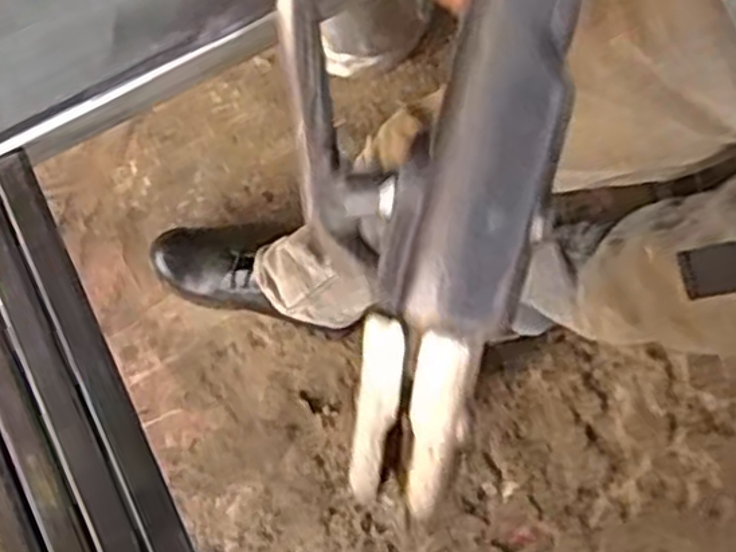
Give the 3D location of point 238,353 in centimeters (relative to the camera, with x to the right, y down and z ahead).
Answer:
(-18.6, 11.0, 125.9)

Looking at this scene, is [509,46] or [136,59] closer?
[509,46]

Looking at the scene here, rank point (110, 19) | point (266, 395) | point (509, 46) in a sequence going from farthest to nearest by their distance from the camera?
1. point (266, 395)
2. point (110, 19)
3. point (509, 46)

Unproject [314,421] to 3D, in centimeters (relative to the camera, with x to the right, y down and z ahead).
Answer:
(-7.9, 20.1, 126.0)

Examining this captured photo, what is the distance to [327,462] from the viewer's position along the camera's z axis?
125.0 cm

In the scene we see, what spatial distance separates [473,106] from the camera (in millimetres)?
262

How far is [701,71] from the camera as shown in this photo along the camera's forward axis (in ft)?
1.810

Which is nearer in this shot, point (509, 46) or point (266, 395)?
point (509, 46)

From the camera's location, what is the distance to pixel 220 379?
124.5 cm

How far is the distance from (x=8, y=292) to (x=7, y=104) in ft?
0.209

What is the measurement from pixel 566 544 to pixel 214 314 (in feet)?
1.856

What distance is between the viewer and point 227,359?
1.253m

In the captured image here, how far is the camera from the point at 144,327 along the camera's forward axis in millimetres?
1234

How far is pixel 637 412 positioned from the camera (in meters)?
1.365

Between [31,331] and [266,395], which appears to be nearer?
[31,331]

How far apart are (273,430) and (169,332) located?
198 mm

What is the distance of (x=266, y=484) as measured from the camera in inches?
48.43

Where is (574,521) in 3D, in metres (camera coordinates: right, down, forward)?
(0.265, 0.332, 1.313)

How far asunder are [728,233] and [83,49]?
19.50 inches

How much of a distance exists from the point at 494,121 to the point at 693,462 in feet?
3.967

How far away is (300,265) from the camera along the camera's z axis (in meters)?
1.104

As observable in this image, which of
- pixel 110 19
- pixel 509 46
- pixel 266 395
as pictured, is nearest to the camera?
pixel 509 46

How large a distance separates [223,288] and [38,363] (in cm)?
92.6
